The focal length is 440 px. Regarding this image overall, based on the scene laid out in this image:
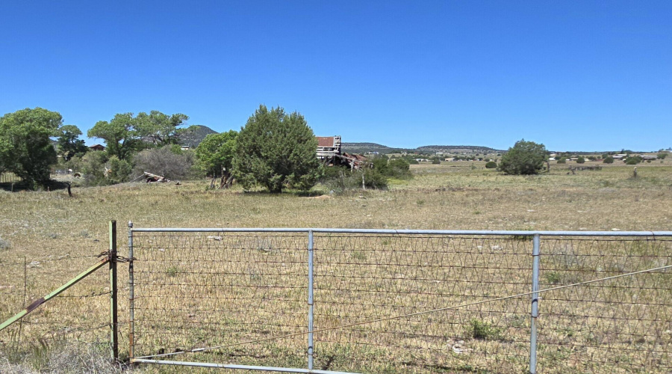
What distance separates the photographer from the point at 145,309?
6.26m

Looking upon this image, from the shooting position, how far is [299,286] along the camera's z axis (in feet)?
25.3

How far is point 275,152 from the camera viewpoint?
26.8 m

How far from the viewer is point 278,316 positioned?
20.0ft

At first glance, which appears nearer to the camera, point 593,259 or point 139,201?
point 593,259

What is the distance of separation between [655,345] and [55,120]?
5127cm

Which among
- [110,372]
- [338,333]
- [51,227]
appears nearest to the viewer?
[110,372]

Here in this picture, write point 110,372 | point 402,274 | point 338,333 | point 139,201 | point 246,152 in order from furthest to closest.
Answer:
point 246,152
point 139,201
point 402,274
point 338,333
point 110,372

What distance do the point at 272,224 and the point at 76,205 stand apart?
11.3 m

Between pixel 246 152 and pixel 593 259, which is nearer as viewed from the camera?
pixel 593 259

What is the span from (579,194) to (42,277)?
26113 mm

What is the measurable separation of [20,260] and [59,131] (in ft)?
136

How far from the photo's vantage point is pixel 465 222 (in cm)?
1523

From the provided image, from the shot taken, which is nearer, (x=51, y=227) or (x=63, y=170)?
(x=51, y=227)

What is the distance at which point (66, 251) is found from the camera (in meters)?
10.6

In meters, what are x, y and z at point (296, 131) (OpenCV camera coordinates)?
(-2.44, -3.46, 27.53)

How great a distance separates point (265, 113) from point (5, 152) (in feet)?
89.6

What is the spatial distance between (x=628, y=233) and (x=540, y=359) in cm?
176

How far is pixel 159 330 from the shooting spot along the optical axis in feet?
18.2

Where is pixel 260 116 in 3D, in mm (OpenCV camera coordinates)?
(-4680, -4401, 27594)

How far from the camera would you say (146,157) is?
4869 centimetres

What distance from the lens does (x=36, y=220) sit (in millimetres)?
15711

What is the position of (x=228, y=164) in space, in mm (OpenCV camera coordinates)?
(-11730, -2411, 48438)
